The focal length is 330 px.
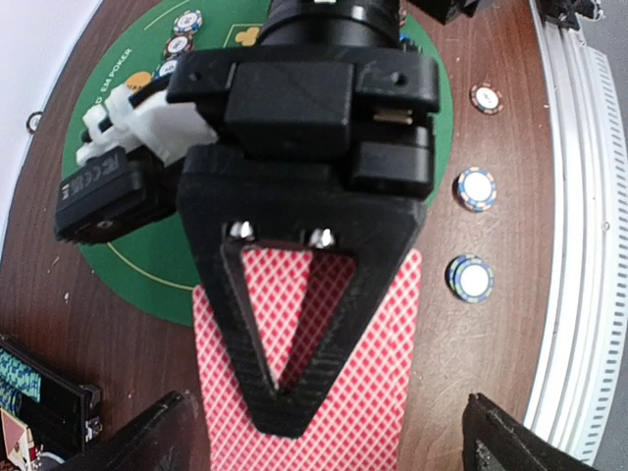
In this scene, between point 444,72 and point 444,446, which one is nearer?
point 444,446

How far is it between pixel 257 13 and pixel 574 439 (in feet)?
2.072

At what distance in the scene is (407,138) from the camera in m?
0.071

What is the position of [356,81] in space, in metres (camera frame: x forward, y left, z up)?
(0.061, -0.007, 0.033)

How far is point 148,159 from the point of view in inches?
4.46

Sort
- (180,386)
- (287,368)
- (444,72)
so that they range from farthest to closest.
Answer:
(444,72) > (180,386) > (287,368)

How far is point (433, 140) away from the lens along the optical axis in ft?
0.237

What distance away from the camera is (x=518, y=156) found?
30.0 centimetres

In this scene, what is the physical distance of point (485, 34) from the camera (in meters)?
0.323

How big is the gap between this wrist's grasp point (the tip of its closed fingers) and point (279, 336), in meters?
0.030

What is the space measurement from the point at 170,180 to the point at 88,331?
0.302 metres

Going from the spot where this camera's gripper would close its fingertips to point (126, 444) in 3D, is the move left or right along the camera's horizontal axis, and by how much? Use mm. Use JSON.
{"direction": "left", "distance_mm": 48}

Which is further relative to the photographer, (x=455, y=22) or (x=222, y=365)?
(x=455, y=22)

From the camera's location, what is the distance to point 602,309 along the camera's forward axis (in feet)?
0.878

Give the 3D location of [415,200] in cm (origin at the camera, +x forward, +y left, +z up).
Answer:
(7.6, -2.2, 1.1)

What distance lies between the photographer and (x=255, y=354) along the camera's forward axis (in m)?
0.089

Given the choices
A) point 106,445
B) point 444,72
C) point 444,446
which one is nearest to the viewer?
point 106,445

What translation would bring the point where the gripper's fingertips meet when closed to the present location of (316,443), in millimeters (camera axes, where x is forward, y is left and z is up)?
(0, 3, -10)

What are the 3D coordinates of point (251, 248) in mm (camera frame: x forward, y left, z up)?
(99, 22, -1)

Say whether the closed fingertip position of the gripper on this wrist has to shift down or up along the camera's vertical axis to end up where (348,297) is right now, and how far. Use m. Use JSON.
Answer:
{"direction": "up", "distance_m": 0.040}

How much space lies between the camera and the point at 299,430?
90 mm

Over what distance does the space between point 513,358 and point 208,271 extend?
30.5 centimetres

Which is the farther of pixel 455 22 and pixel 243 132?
pixel 455 22

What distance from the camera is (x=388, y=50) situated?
60 millimetres

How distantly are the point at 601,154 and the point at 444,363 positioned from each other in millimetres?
316

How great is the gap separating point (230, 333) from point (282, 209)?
1.52 inches

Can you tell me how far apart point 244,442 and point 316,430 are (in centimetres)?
2.5
